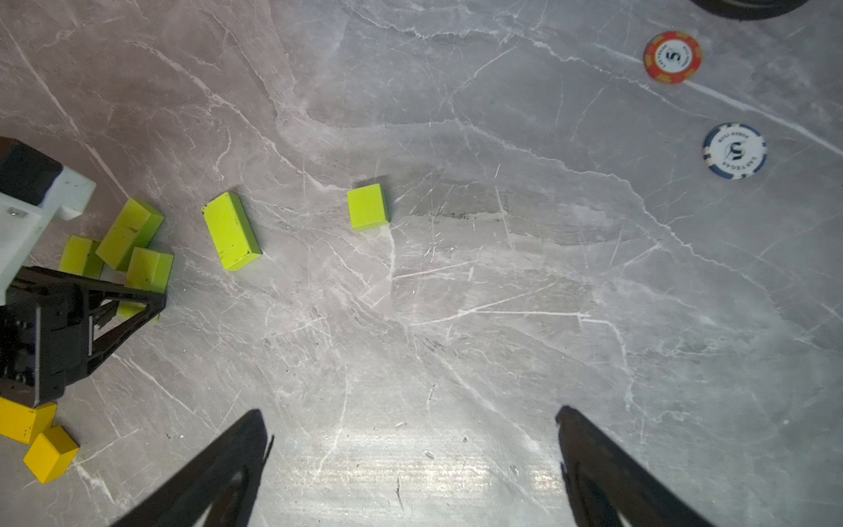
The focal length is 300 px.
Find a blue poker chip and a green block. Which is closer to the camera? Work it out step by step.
Blue poker chip: pixel (733, 145), depth: about 22.5 cm
Green block: pixel (138, 220), depth: about 27.9 cm
Compare the depths: 22.5 < 27.9
Answer: blue poker chip
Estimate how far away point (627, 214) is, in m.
0.232
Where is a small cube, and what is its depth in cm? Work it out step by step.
Position in the image: (367, 203)
Edges: (362, 187), (371, 227)
Span in the image = sqrt((371 - 362)^2 + (227 - 187)^2) = 41 px
Physical span: about 3.3 cm
Depth = focal length * physical span / span in the image = 300 * 3.3 / 41 = 24.1 cm
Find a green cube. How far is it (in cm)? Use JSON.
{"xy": [80, 260], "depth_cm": 28.5}
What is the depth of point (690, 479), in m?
0.208
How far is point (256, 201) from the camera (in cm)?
28.0
